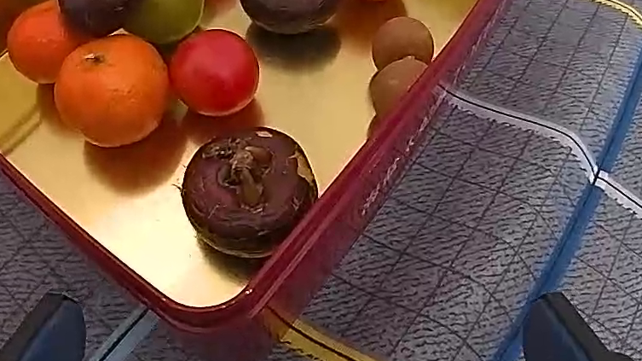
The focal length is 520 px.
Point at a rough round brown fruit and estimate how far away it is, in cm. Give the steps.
Position in the image: (248, 184)
Endpoints: (205, 241), (286, 134)
Apparent span = sqrt((286 - 205)^2 + (241 - 134)^2) = 134 px
Real span: about 4.0 cm
Depth = focal length * real span / apparent span = 520 * 4.0 / 134 = 15.5 cm
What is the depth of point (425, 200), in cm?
17.3
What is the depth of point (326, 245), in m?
0.13
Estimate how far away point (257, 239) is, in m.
0.14
